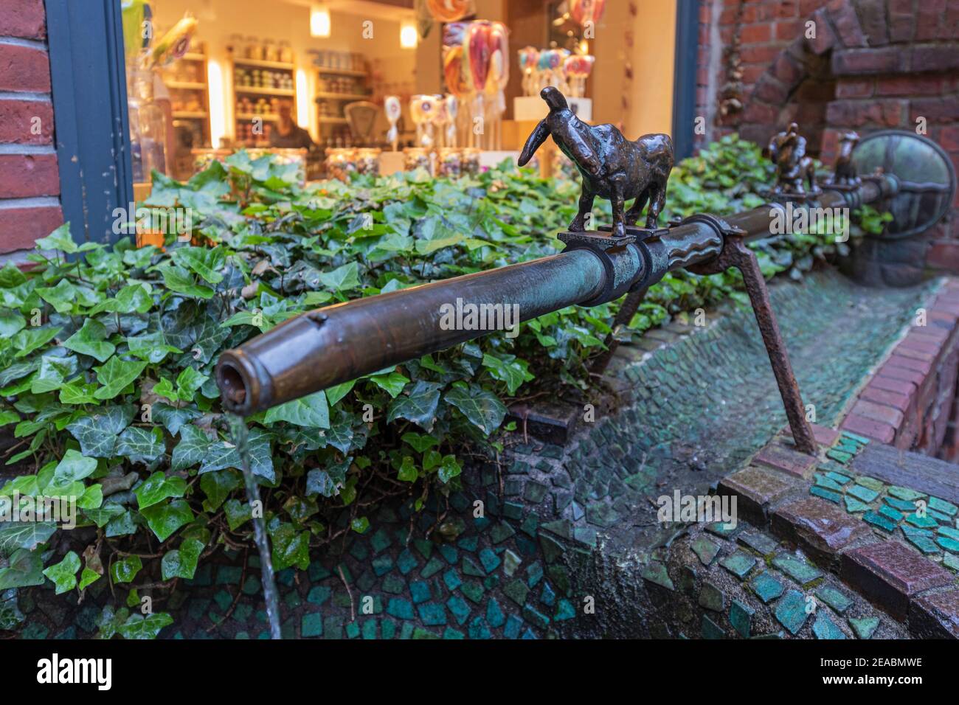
Prompt: From the rusty metal support bracket @ (x=767, y=330), how far is the ivy leaf @ (x=102, y=430)? Use a full sentence.
Response: The segment joining the rusty metal support bracket @ (x=767, y=330) and the ivy leaf @ (x=102, y=430) has a length of 3 ft.

Prompt: Guess how far the ivy leaf @ (x=102, y=430) is from the lens. Use a full sentence.
Response: The ivy leaf @ (x=102, y=430) lies at roughly 4 ft from the camera.

Prompt: is the bronze donkey figurine @ (x=607, y=163) thinner than 1.2 ft across
Response: Yes.

Prompt: What is the depth value of the rusty metal support bracket @ (x=767, y=330)? Use a full sentence.
Response: From the lens, the rusty metal support bracket @ (x=767, y=330) is about 5 ft away.

